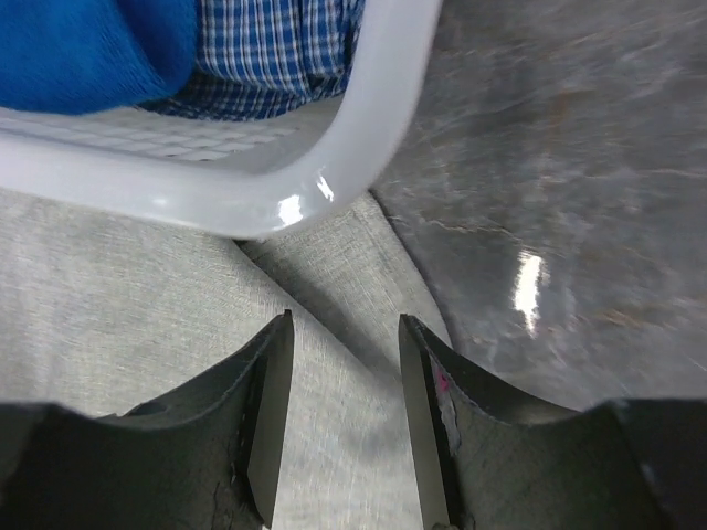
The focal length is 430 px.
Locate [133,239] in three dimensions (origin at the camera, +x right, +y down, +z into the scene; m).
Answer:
(-0.120, -0.015, 0.236)

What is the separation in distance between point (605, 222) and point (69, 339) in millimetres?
296

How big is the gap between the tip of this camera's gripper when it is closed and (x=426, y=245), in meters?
0.06

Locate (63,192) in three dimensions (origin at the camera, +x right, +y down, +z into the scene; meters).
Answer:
(-0.073, -0.019, 0.109)

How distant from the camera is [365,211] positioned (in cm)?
19.6

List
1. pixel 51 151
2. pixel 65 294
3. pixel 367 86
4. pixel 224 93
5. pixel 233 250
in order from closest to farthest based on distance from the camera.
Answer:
pixel 367 86
pixel 51 151
pixel 224 93
pixel 233 250
pixel 65 294

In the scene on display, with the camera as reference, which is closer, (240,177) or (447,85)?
(240,177)

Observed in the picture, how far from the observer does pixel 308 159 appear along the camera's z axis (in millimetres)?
91

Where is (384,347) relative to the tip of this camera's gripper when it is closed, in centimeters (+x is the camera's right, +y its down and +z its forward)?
(1.8, 1.8, 5.6)

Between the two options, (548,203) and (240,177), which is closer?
(240,177)

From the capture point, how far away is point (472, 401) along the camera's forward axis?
7.8 cm

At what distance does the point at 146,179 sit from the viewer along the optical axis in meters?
0.10

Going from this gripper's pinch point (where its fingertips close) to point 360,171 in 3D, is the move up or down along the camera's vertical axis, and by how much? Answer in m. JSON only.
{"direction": "up", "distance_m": 0.040}

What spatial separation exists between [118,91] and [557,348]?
19.3 cm

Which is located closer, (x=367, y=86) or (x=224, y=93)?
(x=367, y=86)

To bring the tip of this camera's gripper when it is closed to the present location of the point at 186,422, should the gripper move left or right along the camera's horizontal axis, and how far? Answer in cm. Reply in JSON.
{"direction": "left", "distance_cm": 2.2}

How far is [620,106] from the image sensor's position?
0.527 feet

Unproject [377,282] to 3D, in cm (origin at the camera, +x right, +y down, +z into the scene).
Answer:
(1.2, 0.7, 20.0)

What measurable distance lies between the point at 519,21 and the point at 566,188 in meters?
0.07

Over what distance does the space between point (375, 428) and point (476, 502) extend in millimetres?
156

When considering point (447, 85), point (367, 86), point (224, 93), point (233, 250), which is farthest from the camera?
point (233, 250)

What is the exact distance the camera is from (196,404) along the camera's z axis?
0.253 ft

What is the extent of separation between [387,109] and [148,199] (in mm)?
61

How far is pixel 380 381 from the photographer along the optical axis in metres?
0.21

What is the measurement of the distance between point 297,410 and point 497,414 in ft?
0.56

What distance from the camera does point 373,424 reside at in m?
0.21

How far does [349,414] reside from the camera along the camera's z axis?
217 millimetres
